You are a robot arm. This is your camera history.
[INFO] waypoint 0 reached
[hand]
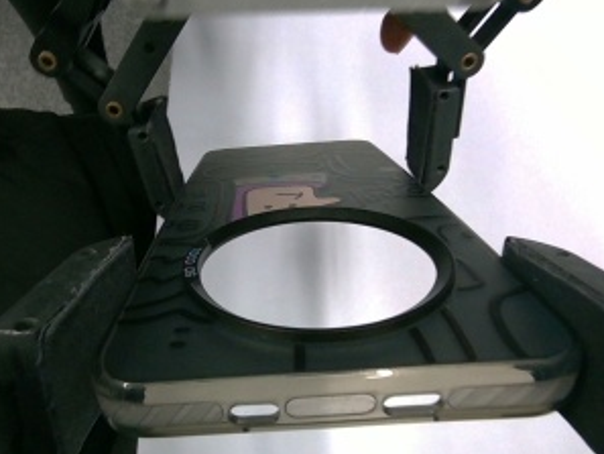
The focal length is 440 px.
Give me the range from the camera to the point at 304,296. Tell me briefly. Estimated at 24.2 cm.
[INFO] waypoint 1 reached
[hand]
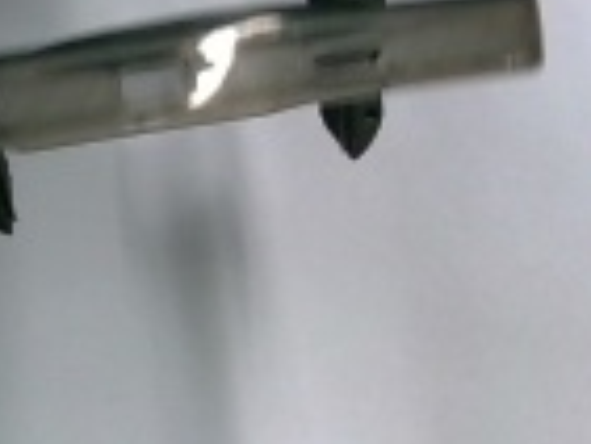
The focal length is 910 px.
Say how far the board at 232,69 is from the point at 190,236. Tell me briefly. It comes to 18.7 cm.
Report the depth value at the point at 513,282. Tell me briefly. About 29.8 cm.
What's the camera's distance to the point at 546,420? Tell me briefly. Roughly 27.9 cm from the viewpoint.
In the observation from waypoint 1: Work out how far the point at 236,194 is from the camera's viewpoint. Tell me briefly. 30.1 cm or so.
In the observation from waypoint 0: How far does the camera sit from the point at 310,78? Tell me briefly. I'd say 29.6 cm.
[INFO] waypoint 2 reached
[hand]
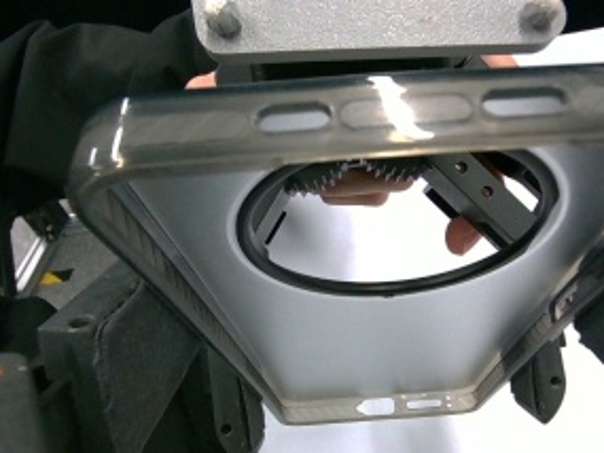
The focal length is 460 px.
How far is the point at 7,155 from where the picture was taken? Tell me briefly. Estimated at 32.9 cm.
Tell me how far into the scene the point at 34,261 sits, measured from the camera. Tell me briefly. Depth: 137.6 cm.
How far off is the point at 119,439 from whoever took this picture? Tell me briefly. The point at 119,439 sits about 7.1 cm away.
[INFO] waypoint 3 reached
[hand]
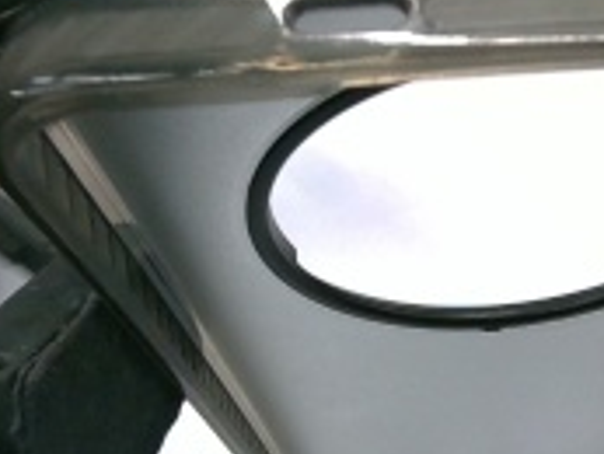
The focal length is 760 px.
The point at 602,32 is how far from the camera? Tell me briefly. Roughly 4.4 cm from the viewpoint.
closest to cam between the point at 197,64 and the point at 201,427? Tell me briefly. The point at 197,64.
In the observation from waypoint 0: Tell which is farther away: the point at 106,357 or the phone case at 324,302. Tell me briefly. The phone case at 324,302 is farther.
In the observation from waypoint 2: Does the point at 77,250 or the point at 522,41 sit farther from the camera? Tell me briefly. The point at 77,250 lies farther out.
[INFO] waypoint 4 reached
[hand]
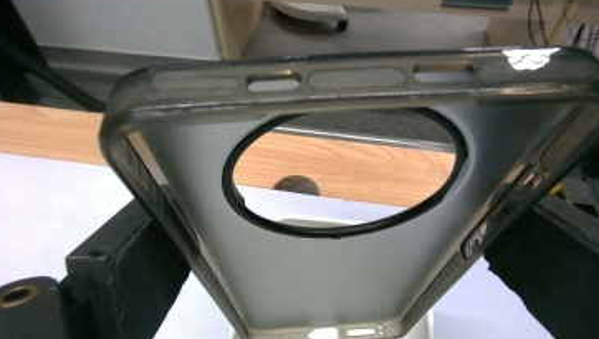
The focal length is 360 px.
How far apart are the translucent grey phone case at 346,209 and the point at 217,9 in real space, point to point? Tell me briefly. ~130.2 cm
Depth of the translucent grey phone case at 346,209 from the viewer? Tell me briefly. Its depth is about 32.9 cm.
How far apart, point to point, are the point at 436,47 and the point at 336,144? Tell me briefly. I'd say 142.9 cm.
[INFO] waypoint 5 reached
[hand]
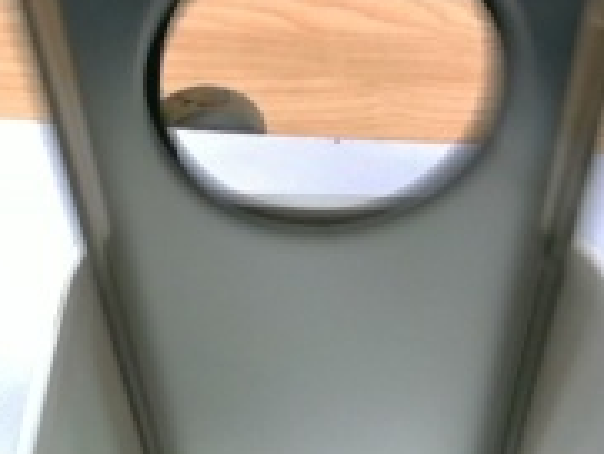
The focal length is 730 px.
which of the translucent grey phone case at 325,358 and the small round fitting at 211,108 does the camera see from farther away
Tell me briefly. The small round fitting is further.
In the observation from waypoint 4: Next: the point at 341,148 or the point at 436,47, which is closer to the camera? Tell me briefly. I'd say the point at 341,148.
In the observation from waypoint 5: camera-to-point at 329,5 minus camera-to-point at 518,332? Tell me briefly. Just about 18.8 cm.
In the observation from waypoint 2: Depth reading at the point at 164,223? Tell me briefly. About 6.3 cm from the camera.
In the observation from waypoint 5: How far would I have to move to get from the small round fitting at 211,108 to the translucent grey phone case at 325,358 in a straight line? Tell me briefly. Around 17.6 cm, point to point.
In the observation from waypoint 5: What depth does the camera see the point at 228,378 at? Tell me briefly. Roughly 13.2 cm.
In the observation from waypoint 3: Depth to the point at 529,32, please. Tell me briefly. It's about 4.5 cm away.
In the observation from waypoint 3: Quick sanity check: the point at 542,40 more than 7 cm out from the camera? No.
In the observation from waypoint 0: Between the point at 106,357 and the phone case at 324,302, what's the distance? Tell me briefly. It's about 17.8 cm.
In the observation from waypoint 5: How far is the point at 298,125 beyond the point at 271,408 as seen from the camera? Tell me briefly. The point at 298,125 is farther by 14.4 cm.
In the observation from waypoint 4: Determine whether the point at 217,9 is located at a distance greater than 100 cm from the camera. Yes.
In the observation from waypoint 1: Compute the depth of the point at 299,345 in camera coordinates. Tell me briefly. Roughly 28.0 cm from the viewpoint.
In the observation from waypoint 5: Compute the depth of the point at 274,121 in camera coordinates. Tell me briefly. Its depth is about 28.4 cm.
